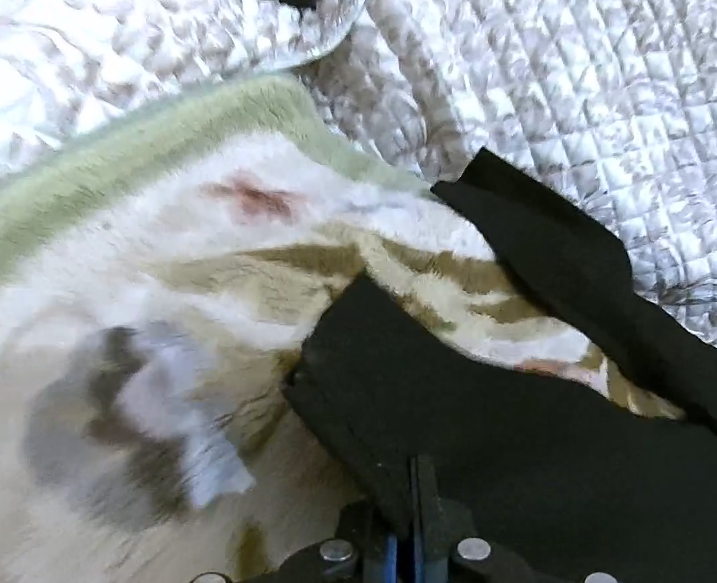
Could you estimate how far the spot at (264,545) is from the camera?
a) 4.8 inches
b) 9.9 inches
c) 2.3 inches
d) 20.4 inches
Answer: a) 4.8 inches
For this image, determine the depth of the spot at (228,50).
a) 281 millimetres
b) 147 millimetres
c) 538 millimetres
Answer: a) 281 millimetres
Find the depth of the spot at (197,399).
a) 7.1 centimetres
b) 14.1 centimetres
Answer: b) 14.1 centimetres
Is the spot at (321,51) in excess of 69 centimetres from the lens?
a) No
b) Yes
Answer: a) No
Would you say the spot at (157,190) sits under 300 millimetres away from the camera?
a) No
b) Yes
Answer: b) Yes
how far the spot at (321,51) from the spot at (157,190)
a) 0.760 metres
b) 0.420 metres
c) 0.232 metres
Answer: c) 0.232 metres
